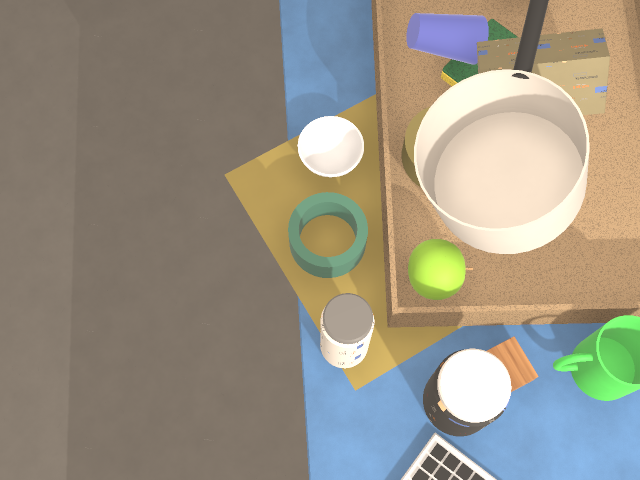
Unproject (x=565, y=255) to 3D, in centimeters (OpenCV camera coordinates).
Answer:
(32.9, 2.1, 112.7)

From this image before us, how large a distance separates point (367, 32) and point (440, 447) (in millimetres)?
605

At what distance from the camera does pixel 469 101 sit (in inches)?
41.69

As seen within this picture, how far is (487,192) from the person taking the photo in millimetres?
1081

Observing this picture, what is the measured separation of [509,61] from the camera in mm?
1071

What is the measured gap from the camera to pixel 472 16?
114.9 cm

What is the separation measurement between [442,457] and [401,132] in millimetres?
448

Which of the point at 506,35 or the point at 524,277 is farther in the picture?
the point at 506,35

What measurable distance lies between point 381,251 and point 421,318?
0.121m

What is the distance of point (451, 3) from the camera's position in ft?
4.126

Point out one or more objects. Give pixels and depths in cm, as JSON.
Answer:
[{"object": "bowl", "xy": [330, 146], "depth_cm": 117.8}, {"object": "pot", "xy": [505, 154], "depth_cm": 108.8}]

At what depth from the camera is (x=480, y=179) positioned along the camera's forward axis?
1089mm

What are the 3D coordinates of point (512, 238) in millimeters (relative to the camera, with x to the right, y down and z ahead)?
(224, -2, 982)

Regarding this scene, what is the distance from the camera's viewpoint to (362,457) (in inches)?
41.05

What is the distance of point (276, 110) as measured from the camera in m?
1.926

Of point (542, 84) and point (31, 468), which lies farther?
point (31, 468)

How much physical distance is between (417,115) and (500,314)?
29.4 cm
